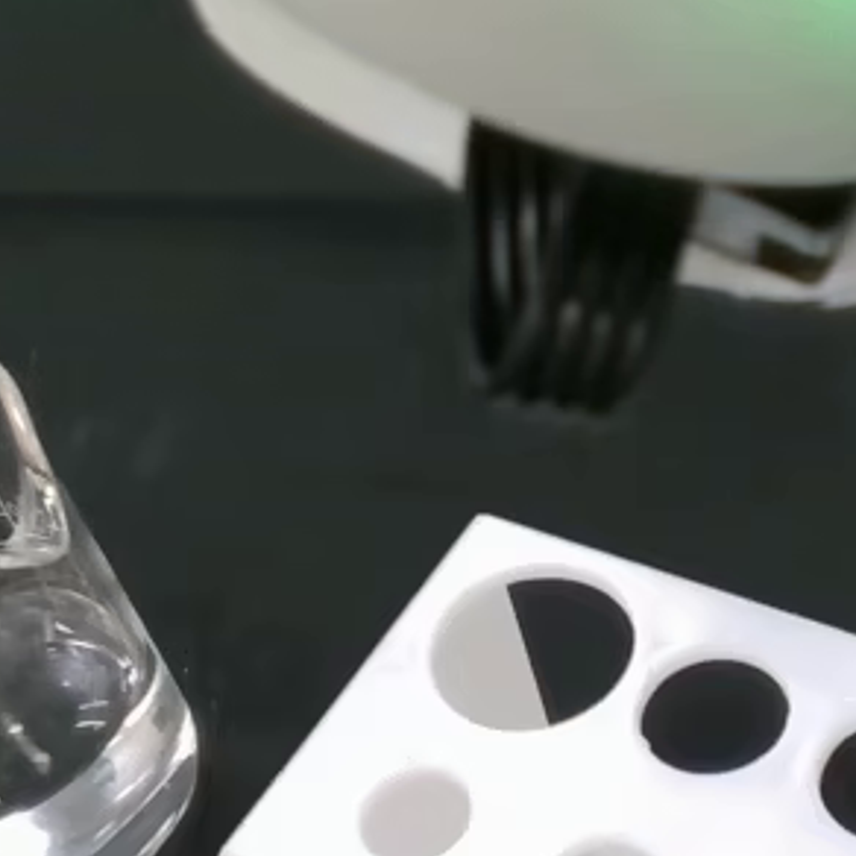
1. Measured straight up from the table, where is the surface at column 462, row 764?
94 millimetres.
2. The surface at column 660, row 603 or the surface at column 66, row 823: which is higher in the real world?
The surface at column 660, row 603.
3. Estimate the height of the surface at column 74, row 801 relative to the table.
28 millimetres.
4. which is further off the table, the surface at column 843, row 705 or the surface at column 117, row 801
The surface at column 843, row 705.
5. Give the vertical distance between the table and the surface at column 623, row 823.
95 millimetres.
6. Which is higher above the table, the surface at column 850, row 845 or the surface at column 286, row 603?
The surface at column 850, row 845.
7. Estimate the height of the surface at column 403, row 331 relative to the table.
0 millimetres.
